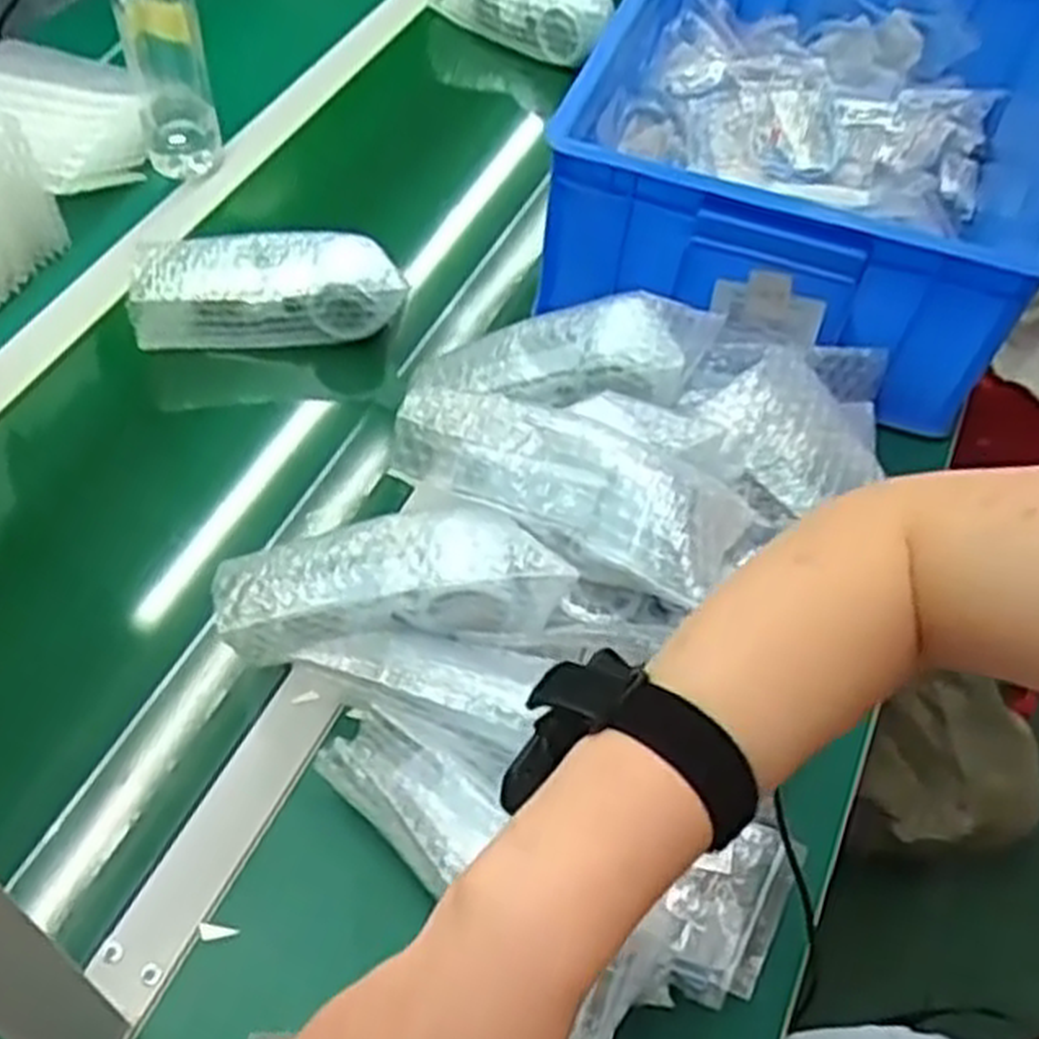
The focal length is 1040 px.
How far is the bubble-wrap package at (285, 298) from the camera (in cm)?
81.1
